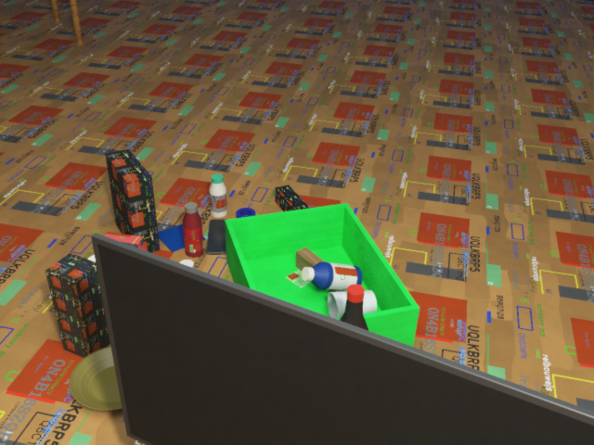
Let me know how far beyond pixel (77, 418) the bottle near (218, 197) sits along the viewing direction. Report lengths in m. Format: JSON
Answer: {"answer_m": 0.53}
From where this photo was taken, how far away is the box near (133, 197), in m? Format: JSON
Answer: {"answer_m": 1.48}
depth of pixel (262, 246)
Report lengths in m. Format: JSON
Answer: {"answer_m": 1.55}
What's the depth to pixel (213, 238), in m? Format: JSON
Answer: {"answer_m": 1.63}
